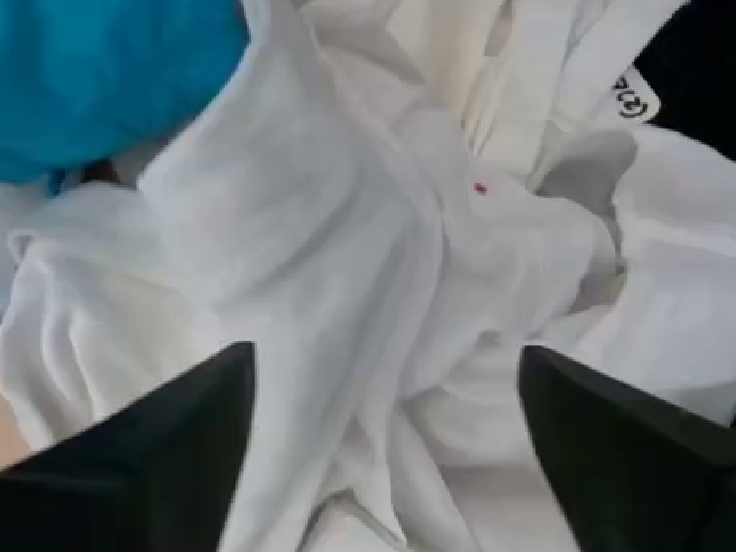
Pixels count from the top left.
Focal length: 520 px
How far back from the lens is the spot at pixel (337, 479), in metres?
0.210 m.
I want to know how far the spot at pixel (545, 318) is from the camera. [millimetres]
202 mm.
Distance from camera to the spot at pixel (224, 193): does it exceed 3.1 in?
Yes.
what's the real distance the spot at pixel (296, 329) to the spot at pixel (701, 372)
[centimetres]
14.8 cm.
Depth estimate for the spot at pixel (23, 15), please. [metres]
0.155 m.
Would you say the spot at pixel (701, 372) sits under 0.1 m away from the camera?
No.
